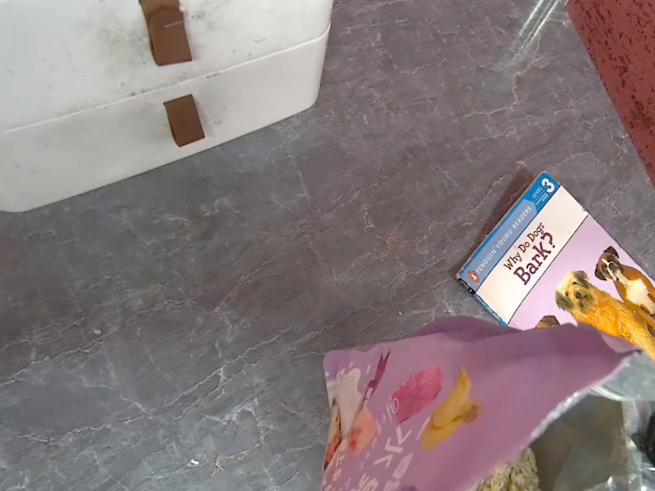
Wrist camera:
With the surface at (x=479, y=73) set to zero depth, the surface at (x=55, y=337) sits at -17.2 cm.
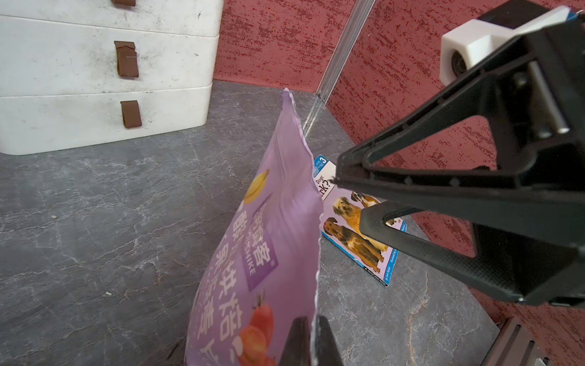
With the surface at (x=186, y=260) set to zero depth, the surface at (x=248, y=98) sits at 28.9 cm.
